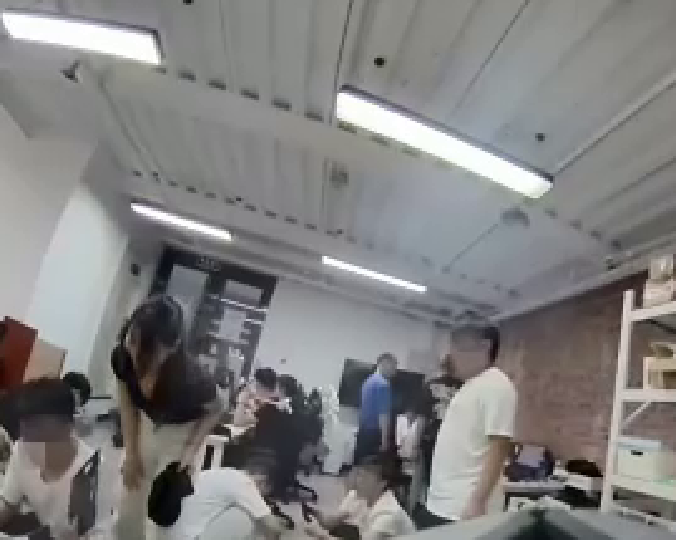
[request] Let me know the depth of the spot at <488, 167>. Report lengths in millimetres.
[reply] ~1952 millimetres
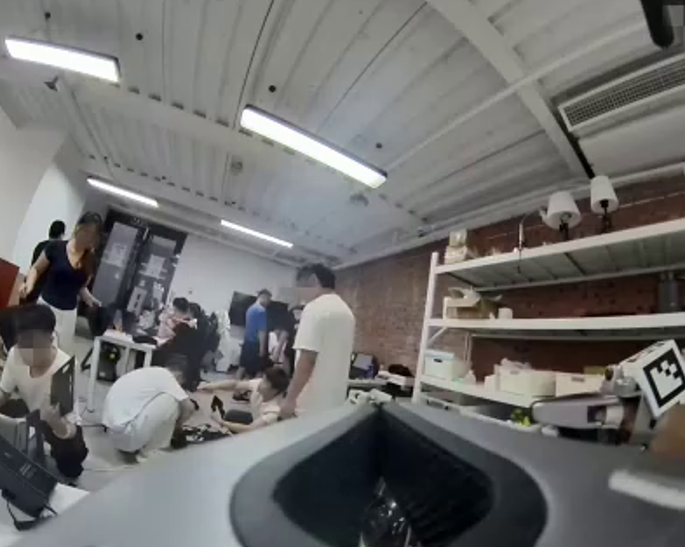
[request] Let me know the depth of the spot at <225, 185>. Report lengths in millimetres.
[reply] ~3587 millimetres
